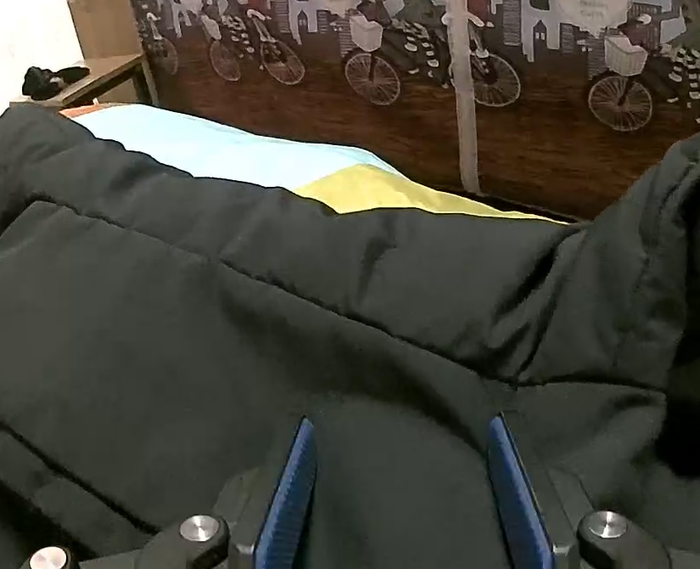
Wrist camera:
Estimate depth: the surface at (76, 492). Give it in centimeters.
I'd estimate 11.9 centimeters.

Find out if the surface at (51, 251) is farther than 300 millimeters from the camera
No.

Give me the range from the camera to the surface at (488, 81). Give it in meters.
I'd estimate 0.681 meters.

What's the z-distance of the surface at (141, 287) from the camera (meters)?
0.152 meters from the camera.

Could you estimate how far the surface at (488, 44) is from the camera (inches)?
I'd estimate 25.2 inches.

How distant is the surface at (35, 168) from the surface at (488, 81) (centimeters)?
Straight line: 63.5 centimeters.

